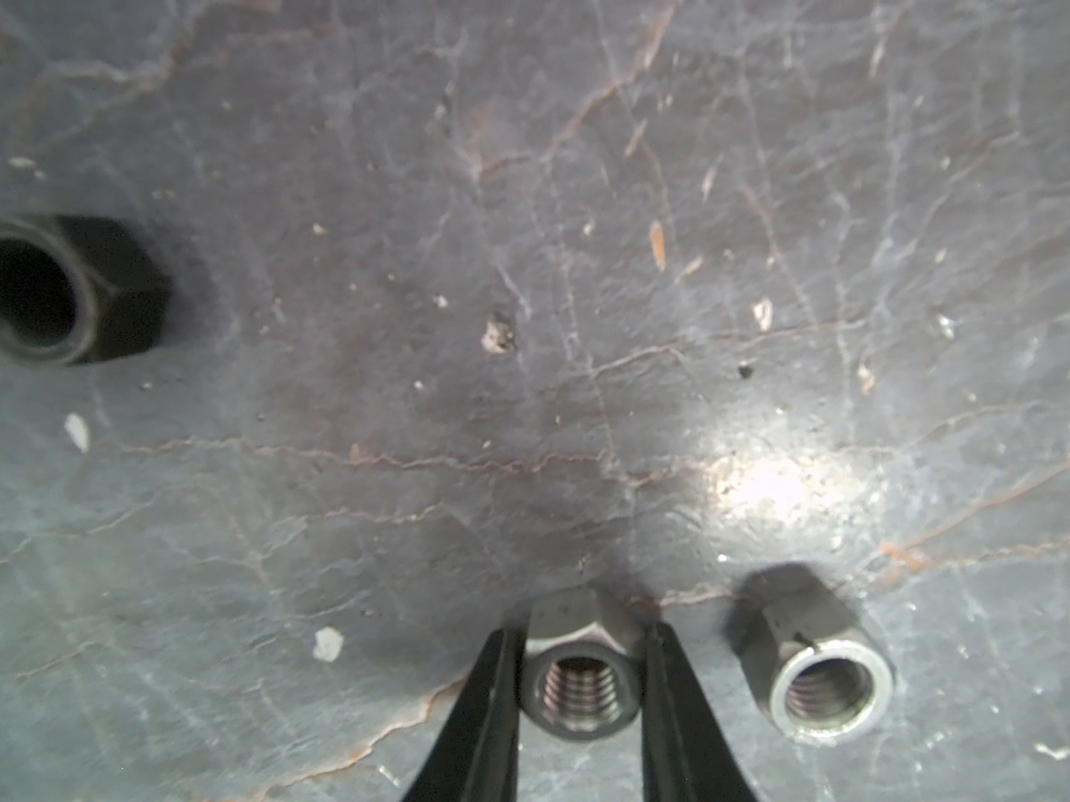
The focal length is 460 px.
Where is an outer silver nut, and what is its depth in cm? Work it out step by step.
Pixel: (580, 685)
Edge pixels: (523, 661), (640, 667)
Apparent size = sqrt((640 - 523)**2 + (667 - 661)**2) = 117 px
Real size ~ 2.2 cm
Distance = focal length * real size / apparent size = 460 * 2.2 / 117 = 8.6 cm
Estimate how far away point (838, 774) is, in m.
0.11
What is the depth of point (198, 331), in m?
0.08
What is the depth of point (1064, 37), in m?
0.07
